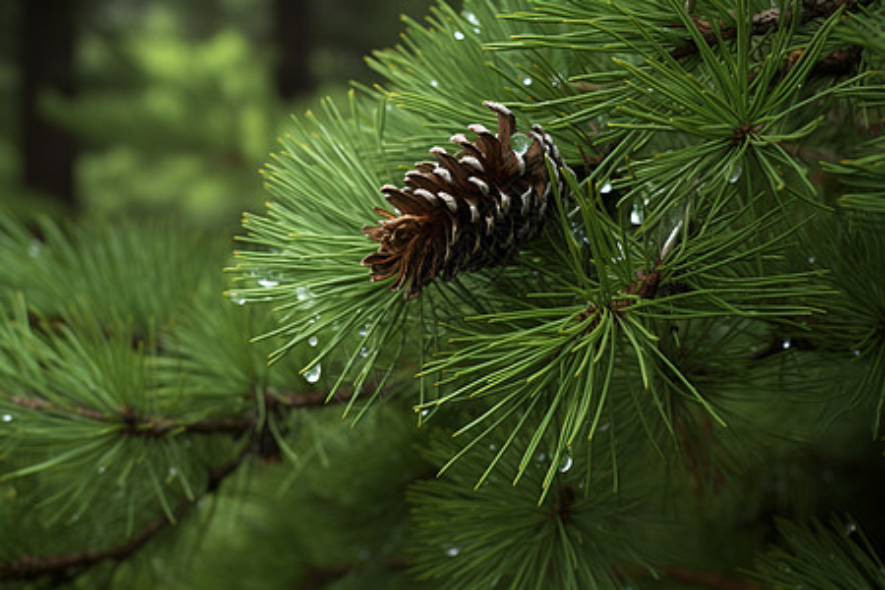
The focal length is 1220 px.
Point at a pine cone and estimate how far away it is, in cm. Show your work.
Pixel: (465, 207)
Edges: (372, 278), (551, 140)
Size in pixels = √((551 − 372)² + (278 − 140)²) = 226 px
True size ≈ 6.0 cm
Depth = focal length × true size ÷ size in pixels = 1220 × 6.0 ÷ 226 = 32.4 cm
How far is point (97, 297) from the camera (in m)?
0.467
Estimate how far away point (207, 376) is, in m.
0.420
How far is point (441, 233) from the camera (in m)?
0.324
